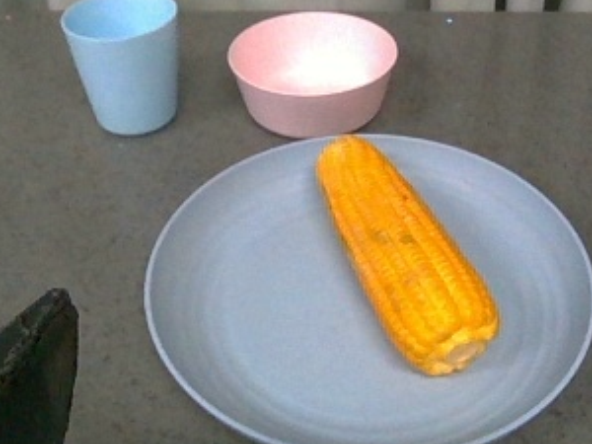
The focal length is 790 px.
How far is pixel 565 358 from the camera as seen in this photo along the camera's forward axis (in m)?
0.36

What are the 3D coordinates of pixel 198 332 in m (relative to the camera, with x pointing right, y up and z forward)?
(-0.048, -0.053, 0.398)

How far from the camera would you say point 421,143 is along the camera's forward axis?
1.580 feet

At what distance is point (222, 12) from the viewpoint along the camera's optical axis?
0.71 meters

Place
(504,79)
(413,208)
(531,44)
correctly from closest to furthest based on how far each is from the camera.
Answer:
1. (413,208)
2. (504,79)
3. (531,44)

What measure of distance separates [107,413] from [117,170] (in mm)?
194

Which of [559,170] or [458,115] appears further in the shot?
[458,115]

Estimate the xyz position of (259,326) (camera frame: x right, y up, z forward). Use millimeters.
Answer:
(-18, -52, 408)

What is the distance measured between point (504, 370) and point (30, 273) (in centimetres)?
26.3

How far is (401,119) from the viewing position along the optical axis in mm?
559

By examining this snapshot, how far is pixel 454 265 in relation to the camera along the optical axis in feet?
1.23

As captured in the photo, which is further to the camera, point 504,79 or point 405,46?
point 405,46

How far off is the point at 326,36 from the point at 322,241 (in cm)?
21.3

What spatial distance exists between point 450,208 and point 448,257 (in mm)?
90

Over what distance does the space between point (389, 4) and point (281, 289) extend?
1.261 ft

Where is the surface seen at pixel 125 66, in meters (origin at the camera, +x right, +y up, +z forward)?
(-0.112, 0.103, 0.513)

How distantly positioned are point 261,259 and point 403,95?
0.683 feet

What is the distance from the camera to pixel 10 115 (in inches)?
22.96

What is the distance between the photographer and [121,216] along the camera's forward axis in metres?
0.49

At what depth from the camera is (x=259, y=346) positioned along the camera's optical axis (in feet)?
1.31

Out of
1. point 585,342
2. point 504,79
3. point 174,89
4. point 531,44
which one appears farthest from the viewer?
point 531,44

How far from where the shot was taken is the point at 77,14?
1.765 feet
